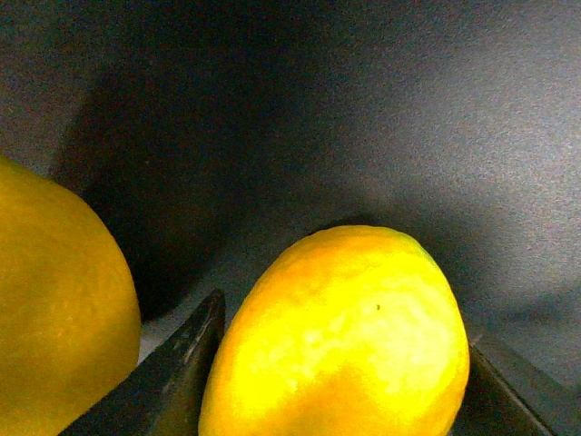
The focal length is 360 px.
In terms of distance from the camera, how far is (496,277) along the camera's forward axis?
0.311ft

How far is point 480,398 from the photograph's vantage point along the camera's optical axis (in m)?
0.07

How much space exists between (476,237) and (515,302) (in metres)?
0.02

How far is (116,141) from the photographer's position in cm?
11.3

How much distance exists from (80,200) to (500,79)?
112 millimetres

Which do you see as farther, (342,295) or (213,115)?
(213,115)

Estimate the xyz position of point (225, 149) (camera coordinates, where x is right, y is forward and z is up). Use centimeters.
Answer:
(-1.9, 10.5, 2.1)

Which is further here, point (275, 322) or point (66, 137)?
point (66, 137)

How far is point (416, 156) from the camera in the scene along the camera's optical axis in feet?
0.30

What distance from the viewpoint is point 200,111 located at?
0.10m

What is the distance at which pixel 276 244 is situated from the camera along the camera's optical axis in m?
0.11

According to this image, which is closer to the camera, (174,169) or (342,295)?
(342,295)

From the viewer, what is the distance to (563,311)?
0.306 feet

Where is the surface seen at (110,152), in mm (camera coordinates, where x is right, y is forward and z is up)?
(-58, 115, 22)

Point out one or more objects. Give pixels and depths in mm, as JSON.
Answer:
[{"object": "shelf", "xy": [381, 119], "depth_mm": 92}, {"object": "lemon", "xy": [336, 349], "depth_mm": 65}]

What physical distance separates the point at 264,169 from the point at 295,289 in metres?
0.04

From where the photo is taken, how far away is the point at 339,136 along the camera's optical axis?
9.6cm

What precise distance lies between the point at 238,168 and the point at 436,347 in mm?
69
